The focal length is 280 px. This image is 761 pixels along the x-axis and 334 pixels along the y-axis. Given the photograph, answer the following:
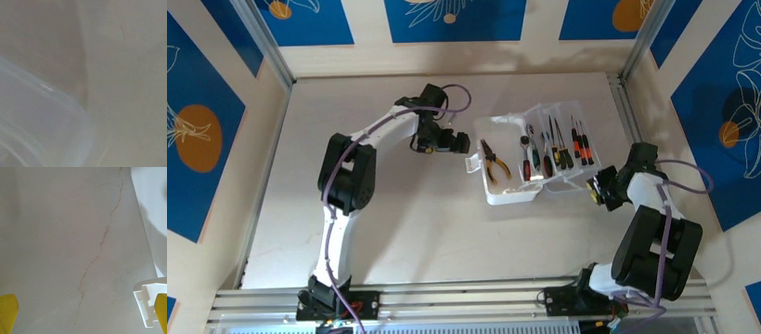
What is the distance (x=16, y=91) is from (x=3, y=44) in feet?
0.073

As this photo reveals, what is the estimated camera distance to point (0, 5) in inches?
4.87

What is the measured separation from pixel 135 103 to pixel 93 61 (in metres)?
0.024

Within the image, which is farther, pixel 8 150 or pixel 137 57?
pixel 8 150

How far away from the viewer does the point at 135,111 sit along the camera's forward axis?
11.3 cm

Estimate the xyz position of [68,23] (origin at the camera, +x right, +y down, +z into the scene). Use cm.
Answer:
(-0.6, -2.3, 11.3)

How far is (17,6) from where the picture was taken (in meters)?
0.120

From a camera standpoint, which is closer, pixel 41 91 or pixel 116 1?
pixel 116 1

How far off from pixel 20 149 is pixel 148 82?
75 millimetres

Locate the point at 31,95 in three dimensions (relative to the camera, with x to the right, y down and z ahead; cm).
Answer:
(-2.5, 0.6, 13.0)

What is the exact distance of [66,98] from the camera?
0.406 feet

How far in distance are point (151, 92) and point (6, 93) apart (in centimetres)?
6.9

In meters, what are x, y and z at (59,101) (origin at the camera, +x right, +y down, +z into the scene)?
(-0.011, 0.008, 0.125)

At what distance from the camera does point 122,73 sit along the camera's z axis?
0.110m

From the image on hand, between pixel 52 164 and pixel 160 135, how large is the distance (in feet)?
0.183

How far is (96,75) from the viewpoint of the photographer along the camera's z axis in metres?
0.115

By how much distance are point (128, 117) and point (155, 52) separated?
28 millimetres

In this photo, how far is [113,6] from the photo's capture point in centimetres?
10.4

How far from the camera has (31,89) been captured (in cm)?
12.9

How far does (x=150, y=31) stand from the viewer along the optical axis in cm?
10.2
